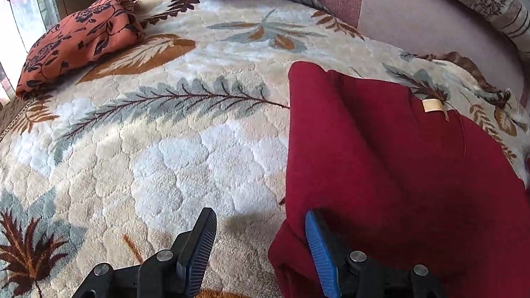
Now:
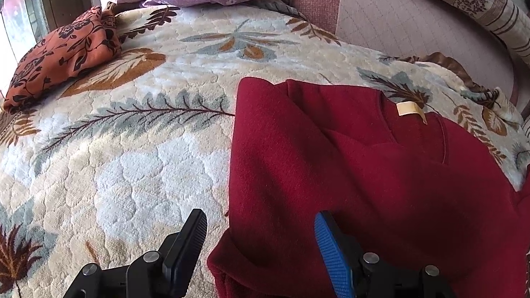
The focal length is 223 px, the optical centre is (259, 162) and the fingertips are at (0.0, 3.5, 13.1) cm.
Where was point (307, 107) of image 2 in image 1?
[346, 99]
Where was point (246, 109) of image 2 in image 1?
[301, 95]
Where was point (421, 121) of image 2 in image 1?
[444, 118]
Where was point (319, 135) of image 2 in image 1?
[355, 127]
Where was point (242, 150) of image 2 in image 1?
[299, 137]
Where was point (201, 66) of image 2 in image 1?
[234, 53]
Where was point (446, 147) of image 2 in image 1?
[465, 144]
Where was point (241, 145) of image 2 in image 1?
[298, 132]
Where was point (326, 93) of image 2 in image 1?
[360, 87]
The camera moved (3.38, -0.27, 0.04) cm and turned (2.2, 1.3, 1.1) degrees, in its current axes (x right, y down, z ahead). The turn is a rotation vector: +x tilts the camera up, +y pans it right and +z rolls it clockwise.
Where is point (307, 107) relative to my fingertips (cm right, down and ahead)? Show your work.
Match in image 1: (346, 99)
Lens distortion: too large to triangulate
Estimated depth: about 20.1 cm
Right of the camera: about 4.5 cm
Down from the camera: about -5.1 cm
From the fingertips = (right, down, depth) - fingertips = (4.5, -5.1, 20.1) - (0.0, 3.5, 13.1) = (4.5, -8.6, 7.0) cm
Would closing now pinch that exact spot? no
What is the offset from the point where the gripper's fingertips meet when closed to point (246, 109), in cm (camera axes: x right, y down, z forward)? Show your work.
Match in image 1: (301, 95)
Lens distortion: small
With the camera's turn undone = (301, 95) rotated by (-2.2, -1.3, -1.1) degrees = (294, 104)
Disparity in x = 294 - 246 = 48 px
Pixels from centre = 294 - 259 = 35 px
Depth = (focal length * move right - pixels from centre * move ahead) / disparity = (223 * 3.38 - 35 * 0.04) / 48 = (753.74 - 1.4) / 48 = 752.34 / 48 = 15.7 cm
Right of the camera = (x - centre x) * depth / focal length = (246 - 259) * 15.7 / 223 = -0.9 cm
Down from the camera = (y - centre y) * depth / focal length = (109 - 162) * 15.7 / 223 = -3.7 cm
From the fingertips = (right, down, depth) - fingertips = (-0.9, -3.7, 15.7) - (0.0, 3.5, 13.1) = (-0.9, -7.2, 2.6) cm
Would closing now pinch that exact spot? no
